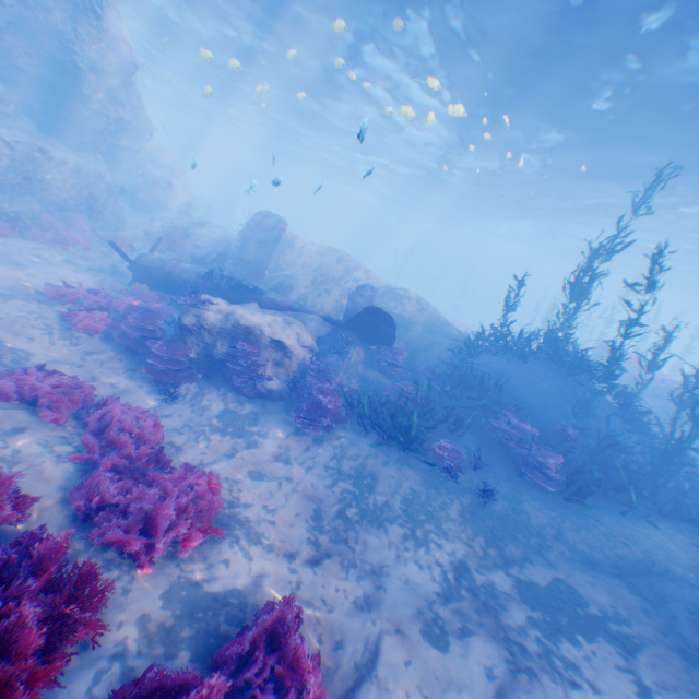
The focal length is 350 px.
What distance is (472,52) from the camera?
14703mm

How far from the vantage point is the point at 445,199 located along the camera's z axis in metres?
41.1

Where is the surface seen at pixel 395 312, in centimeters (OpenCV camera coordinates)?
(202, -159, 1523)

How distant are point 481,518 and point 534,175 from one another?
85.3ft

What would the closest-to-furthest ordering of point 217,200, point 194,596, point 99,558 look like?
point 99,558 → point 194,596 → point 217,200

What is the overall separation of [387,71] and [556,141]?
395 inches

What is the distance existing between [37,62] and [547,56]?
21.0 meters

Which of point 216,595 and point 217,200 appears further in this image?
point 217,200

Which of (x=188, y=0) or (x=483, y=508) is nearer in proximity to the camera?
(x=483, y=508)

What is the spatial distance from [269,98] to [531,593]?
3495 centimetres

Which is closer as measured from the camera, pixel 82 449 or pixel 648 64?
pixel 82 449

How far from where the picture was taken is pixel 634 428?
1080 centimetres

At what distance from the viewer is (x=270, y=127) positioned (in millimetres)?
36969

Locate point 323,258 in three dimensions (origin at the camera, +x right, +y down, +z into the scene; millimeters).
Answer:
(-1375, -4884, 18719)

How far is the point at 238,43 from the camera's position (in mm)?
21094

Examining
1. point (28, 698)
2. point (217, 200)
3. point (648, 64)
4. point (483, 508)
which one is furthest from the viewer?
point (217, 200)

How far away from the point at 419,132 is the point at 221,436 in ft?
82.4

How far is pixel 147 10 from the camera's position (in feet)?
69.1

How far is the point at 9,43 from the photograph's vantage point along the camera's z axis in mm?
14211

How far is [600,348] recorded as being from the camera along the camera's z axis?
825 inches

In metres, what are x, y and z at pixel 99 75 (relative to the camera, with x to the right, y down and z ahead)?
(-11.28, -12.37, 15.80)

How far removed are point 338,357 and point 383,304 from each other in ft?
17.0

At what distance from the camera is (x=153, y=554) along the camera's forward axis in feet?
14.7
